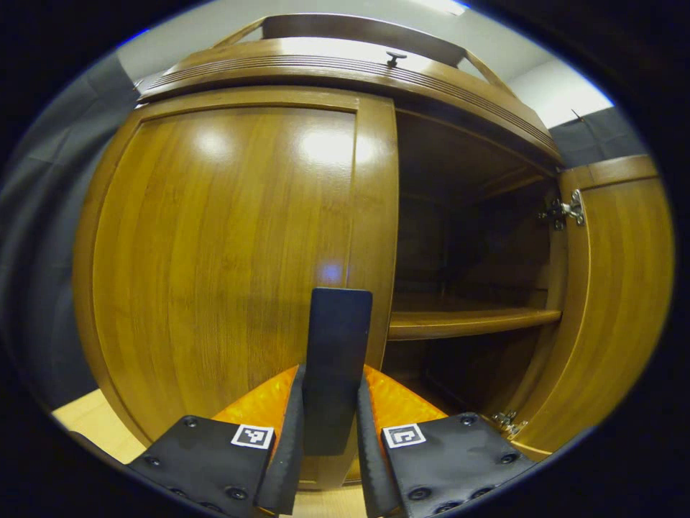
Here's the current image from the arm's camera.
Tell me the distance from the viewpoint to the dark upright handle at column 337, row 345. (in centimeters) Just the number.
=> 11
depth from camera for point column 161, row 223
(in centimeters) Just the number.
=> 12
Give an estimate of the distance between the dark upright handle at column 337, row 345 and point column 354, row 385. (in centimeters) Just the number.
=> 3
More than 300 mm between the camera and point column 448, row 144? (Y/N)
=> N
